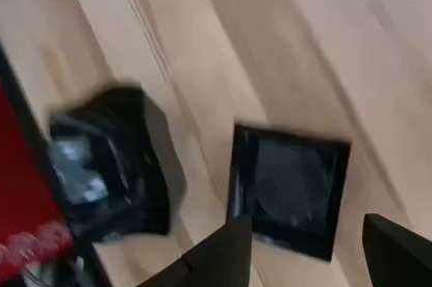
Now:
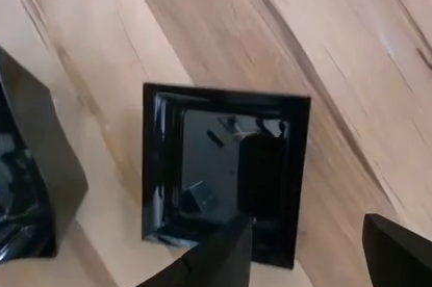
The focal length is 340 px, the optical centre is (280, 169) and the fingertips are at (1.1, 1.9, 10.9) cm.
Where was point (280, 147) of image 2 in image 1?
[328, 173]
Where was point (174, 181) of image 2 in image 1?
[248, 192]
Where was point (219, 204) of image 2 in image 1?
[281, 211]
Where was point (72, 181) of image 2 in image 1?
[176, 182]
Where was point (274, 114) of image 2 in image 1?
[324, 150]
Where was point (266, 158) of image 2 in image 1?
[316, 180]
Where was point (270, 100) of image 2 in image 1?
[322, 142]
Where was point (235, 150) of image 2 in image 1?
[294, 173]
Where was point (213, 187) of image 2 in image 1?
[279, 199]
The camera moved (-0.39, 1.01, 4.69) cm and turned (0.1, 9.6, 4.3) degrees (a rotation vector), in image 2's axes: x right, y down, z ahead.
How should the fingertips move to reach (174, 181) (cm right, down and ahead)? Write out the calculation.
Same point in image 1: (248, 192)
Lens distortion: small, but the point shifts too little to triangulate reliably
Depth by eye ≈ 13.4 cm
Right of the camera = (x − centre x) × depth / focal length = (174 − 280) × 13.4 / 340 = -4.2 cm
Down from the camera = (y − centre y) × depth / focal length = (181 − 169) × 13.4 / 340 = 0.5 cm
From the fingertips = (right, down, depth) − fingertips = (-4.2, 0.5, 13.4) − (1.1, 1.9, 10.9) = (-5.3, -1.4, 2.5) cm
Between the fingers? no
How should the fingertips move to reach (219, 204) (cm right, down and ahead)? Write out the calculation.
Same point in image 1: (281, 211)
Lens distortion: small
Without the rotation = (281, 211) rotated by (-0.1, -9.6, -4.3) degrees = (227, 214)
Disparity in y = 214 − 204 = 10 px
Pixels from centre = 214 − 169 = 45 px
Depth = (focal length × move down − pixels from centre × move ahead) / disparity = (340 × 1.01 − 45 × 4.69) / 10 = (343.4 − 211.05) / 10 = 132.35 / 10 = 13.2 cm
Right of the camera = (x − centre x) × depth / focal length = (219 − 280) × 13.2 / 340 = -2.4 cm
Down from the camera = (y − centre y) × depth / focal length = (204 − 169) × 13.2 / 340 = 1.4 cm
From the fingertips = (right, down, depth) − fingertips = (-2.4, 1.4, 13.2) − (1.1, 1.9, 10.9) = (-3.5, -0.5, 2.3) cm
Between the fingers? no
